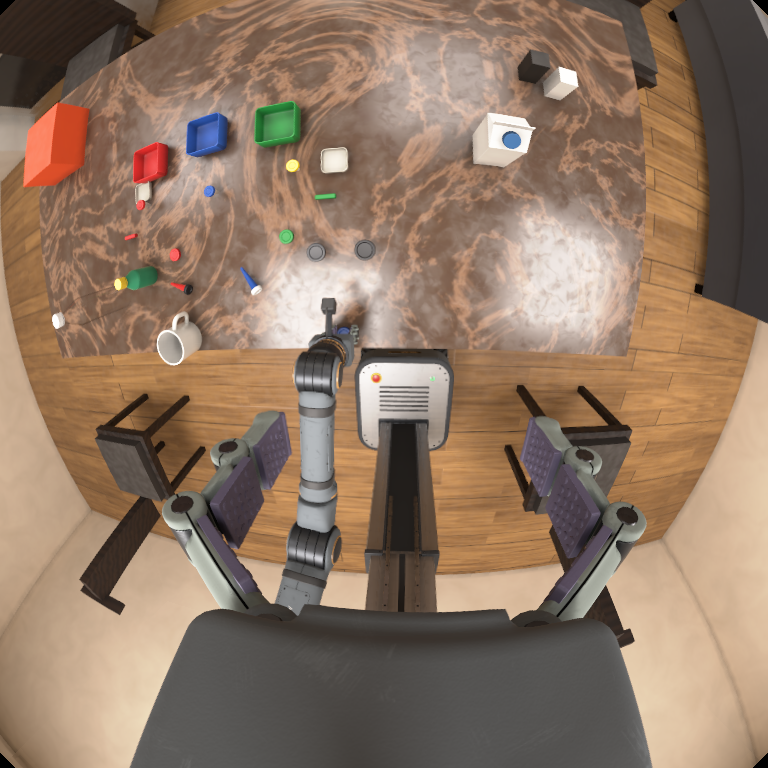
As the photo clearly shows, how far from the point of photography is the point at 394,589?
68.2cm

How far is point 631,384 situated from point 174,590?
3.771m

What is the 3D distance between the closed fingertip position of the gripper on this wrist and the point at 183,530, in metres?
0.096

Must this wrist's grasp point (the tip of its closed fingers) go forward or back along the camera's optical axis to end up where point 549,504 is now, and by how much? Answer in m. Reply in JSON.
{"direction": "back", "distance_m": 0.034}

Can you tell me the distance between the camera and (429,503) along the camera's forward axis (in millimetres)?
949

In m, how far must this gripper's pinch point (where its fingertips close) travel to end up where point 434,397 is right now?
1.224

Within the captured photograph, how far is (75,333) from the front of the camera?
74.6 centimetres

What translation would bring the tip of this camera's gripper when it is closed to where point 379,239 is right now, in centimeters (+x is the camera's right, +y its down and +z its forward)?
(-1.9, -32.4, 48.5)

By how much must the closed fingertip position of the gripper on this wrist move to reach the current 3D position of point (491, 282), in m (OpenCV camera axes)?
(0.223, -0.243, 0.509)

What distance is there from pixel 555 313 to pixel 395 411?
0.849 metres

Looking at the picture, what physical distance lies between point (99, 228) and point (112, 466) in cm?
138.7

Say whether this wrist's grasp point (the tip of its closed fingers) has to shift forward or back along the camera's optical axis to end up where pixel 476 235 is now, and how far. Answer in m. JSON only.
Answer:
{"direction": "forward", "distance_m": 0.468}

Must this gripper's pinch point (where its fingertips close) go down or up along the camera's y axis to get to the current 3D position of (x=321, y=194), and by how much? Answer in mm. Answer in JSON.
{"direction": "up", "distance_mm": 413}

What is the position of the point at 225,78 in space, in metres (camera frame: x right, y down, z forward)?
(-0.376, -0.726, 0.445)

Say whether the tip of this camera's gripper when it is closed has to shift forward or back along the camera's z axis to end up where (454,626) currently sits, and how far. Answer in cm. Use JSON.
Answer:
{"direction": "back", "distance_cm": 9.5}

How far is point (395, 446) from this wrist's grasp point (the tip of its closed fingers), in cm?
111.5

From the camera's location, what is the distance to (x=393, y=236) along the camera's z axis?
61.9cm

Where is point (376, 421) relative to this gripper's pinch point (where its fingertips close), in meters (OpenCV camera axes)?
(-0.043, 0.143, 1.272)

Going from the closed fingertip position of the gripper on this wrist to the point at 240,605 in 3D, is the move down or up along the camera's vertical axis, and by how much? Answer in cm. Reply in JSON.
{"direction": "down", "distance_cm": 3.0}

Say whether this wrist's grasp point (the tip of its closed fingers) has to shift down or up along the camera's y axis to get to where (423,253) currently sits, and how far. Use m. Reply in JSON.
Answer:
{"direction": "up", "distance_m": 0.296}
